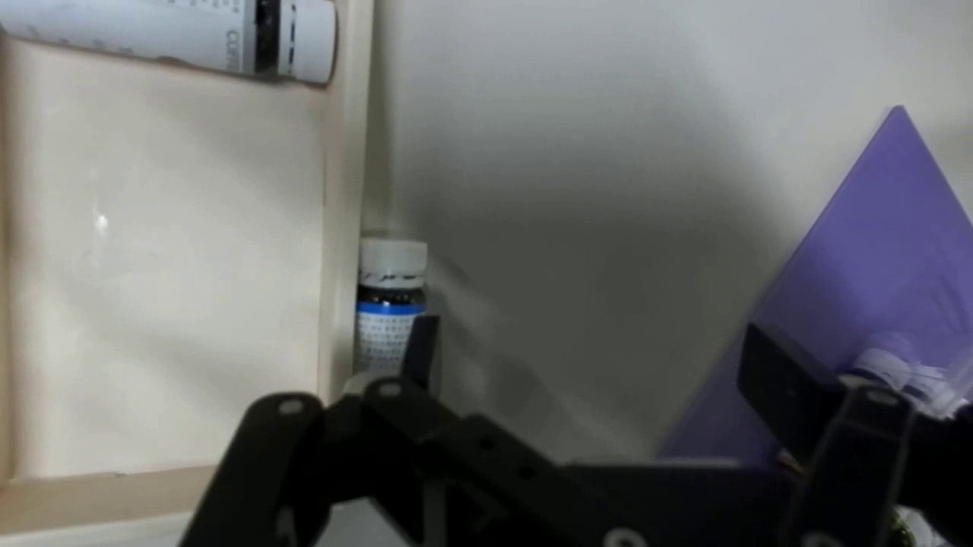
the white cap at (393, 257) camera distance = 17.1 centimetres.
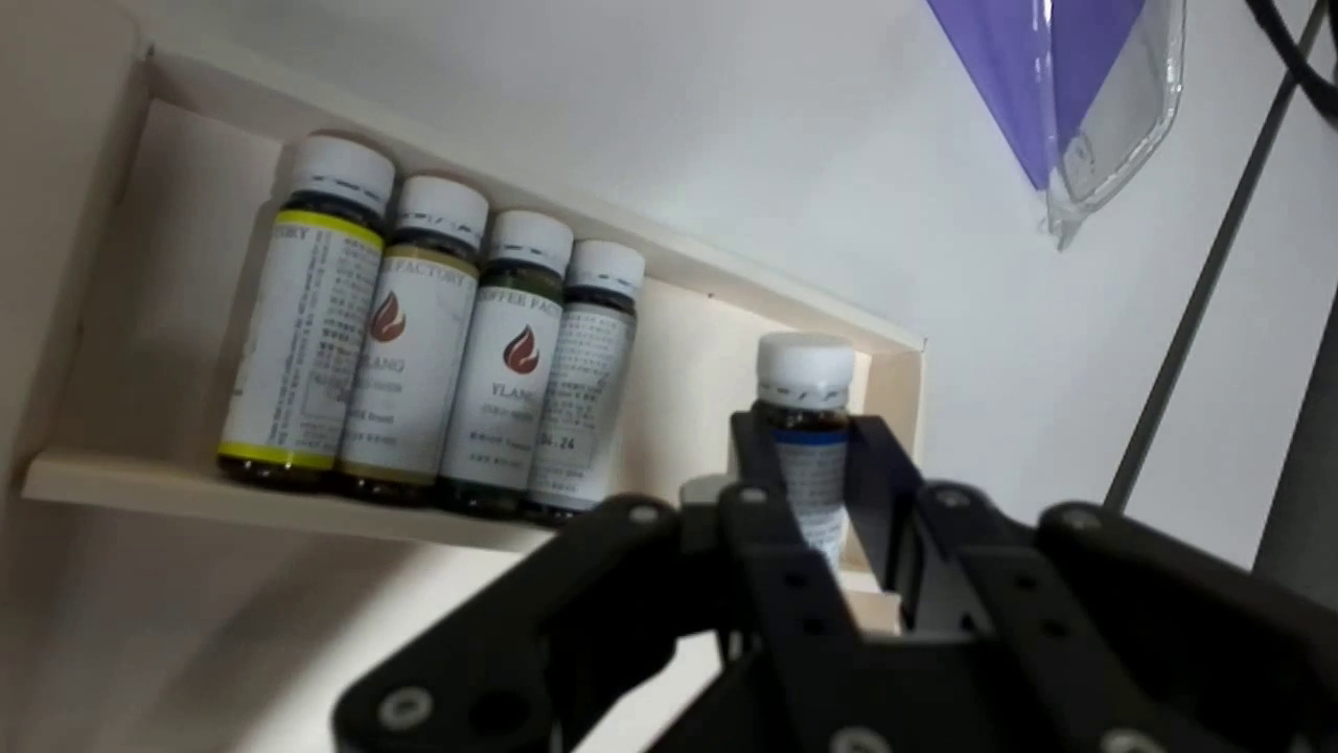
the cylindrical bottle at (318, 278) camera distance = 17.2 centimetres.
